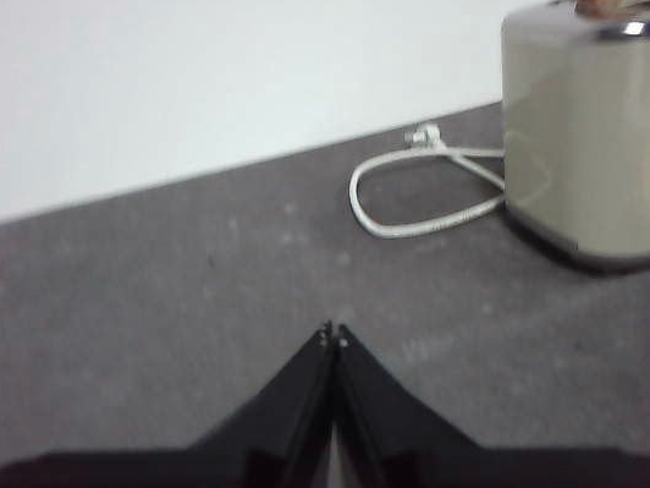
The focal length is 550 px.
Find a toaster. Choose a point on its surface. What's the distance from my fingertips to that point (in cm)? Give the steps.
Where the fingertips would meet: pixel (332, 342), depth ≈ 13.3 cm
Toaster: pixel (611, 133), depth ≈ 35.2 cm
Ahead = object depth − fingertip depth = 35.2 − 13.3 = 21.9 cm
Right of the fingertips ≈ 17.6 cm
Down from the fingertips ≈ -8.8 cm
Total distance = √(ahead² + right² + down²) = √(21.9² + 17.6² + (-8.8)²) = 29.4 cm
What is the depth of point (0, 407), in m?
0.390
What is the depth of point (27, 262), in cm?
60.0
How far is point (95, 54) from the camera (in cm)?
68.4
